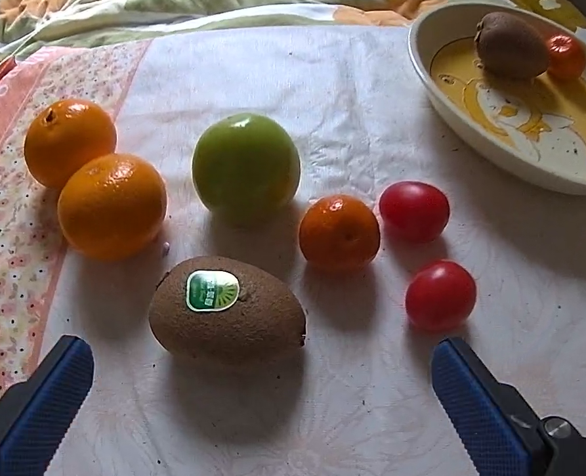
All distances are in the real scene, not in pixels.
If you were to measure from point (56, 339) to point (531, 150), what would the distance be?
0.300 m

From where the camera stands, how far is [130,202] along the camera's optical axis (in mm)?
175

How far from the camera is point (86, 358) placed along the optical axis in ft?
0.328

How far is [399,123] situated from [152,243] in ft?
0.543

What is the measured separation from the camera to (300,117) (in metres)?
0.249

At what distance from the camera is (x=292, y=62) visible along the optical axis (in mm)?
281

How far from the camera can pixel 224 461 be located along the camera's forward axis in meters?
0.150

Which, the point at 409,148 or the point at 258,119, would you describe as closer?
the point at 258,119

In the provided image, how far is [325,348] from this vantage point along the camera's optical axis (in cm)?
17.5

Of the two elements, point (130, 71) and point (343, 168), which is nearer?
point (343, 168)

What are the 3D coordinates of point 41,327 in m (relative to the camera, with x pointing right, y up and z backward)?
(-0.135, -0.050, -0.183)

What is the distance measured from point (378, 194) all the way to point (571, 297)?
0.125 meters

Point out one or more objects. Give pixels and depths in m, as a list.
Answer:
- green sticker (211,291): 0.152 m
- white towel (324,465): 0.148 m
- kiwi (509,44): 0.231 m
- small mandarin (339,232): 0.172 m

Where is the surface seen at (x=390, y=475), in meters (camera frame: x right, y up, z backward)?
(0.043, -0.099, -0.145)

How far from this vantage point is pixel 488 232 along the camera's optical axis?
20.1 cm

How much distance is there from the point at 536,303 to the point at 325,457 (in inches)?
5.04

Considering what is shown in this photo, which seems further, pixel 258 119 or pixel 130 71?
pixel 130 71

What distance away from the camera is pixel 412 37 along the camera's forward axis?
237 millimetres
